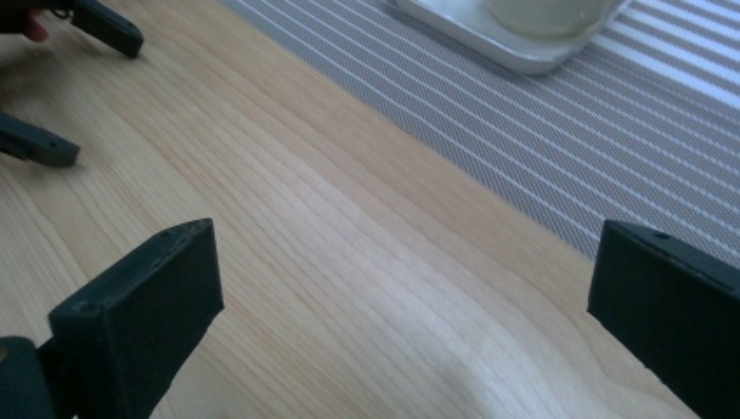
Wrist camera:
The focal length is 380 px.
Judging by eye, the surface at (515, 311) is 17.3 centimeters from the camera.
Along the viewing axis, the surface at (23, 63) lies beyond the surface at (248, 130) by 3.7 centimeters.
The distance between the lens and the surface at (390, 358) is 16.3 centimeters.
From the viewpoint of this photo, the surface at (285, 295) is 17.8 centimeters away.
